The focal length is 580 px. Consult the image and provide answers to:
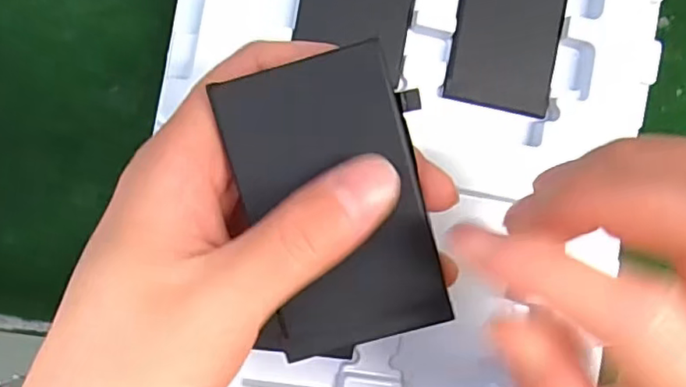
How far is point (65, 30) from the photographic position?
0.852 feet

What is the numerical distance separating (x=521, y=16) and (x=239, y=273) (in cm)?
19.4

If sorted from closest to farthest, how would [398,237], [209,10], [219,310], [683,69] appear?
[219,310] < [398,237] < [209,10] < [683,69]

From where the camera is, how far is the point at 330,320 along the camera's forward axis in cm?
16.6

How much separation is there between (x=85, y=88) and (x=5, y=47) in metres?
0.036

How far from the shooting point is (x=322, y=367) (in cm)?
25.8

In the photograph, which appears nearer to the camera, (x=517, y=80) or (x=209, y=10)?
(x=209, y=10)

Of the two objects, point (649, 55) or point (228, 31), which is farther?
point (649, 55)

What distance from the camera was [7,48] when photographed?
0.254m

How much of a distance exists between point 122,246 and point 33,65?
15.2 cm

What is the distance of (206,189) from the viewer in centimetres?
15.5

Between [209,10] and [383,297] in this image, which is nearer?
[383,297]

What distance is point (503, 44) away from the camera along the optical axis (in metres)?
0.264

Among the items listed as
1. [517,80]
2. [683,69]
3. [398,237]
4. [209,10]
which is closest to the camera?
[398,237]

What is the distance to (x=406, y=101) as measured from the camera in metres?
0.155

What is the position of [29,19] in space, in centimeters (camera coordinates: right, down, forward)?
(-13.8, -7.7, 25.5)

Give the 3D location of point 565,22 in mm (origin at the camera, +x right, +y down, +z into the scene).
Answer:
(102, -79, 266)

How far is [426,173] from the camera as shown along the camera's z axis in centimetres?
16.3

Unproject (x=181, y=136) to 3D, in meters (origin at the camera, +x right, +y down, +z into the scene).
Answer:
(-0.043, -0.015, 0.154)

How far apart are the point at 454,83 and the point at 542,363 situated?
6.06 inches

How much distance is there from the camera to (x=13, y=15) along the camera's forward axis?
0.254 metres

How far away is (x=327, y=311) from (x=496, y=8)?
0.170 metres
